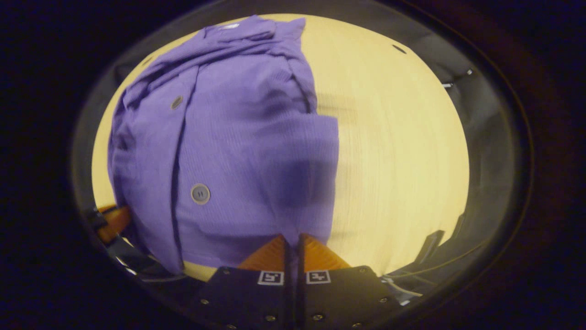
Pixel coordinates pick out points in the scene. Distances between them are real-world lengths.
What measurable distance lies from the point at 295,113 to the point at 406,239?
24.7 cm

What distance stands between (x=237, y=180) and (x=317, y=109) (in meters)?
0.12

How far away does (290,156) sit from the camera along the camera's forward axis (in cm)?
12.7

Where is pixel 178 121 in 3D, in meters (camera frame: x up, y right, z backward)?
(0.061, -0.131, -0.121)

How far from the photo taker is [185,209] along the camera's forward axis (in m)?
0.12

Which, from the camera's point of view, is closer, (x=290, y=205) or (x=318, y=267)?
(x=318, y=267)

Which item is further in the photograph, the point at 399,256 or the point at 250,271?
the point at 399,256

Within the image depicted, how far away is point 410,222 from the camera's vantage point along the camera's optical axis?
0.15 meters

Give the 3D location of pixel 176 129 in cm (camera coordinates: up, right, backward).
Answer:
(4.9, -13.1, -12.1)

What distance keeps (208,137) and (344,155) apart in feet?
0.47

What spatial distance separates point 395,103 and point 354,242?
221 millimetres

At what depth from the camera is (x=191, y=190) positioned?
0.12 meters

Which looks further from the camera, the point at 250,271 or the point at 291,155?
the point at 291,155

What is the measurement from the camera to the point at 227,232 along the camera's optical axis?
0.12 meters

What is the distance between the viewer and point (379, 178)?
148mm

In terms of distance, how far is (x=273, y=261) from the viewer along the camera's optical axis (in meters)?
0.09

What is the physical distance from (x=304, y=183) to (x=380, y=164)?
9.6cm

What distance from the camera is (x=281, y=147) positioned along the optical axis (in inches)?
5.04

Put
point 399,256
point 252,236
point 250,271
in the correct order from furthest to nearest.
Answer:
point 399,256 > point 252,236 > point 250,271

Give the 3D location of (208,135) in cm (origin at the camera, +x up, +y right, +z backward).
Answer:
(3.8, -8.6, -12.9)

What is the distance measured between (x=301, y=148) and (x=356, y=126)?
0.08 metres

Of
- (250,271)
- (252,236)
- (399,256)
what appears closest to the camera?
(250,271)

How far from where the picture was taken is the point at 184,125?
0.414 ft
